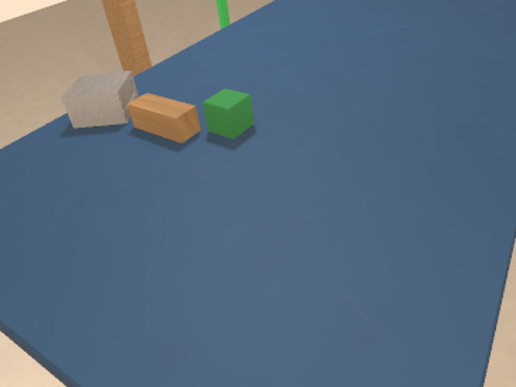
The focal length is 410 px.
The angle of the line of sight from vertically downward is 51°.
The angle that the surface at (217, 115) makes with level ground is 90°.
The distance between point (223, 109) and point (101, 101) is 0.18 m.
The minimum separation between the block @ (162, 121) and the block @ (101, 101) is 0.02 m.
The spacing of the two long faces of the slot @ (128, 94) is 0.02 m.
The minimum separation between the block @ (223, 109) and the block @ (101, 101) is 0.12 m.
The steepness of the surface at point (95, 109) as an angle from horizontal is 90°.
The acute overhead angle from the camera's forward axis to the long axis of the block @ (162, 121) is 49°.
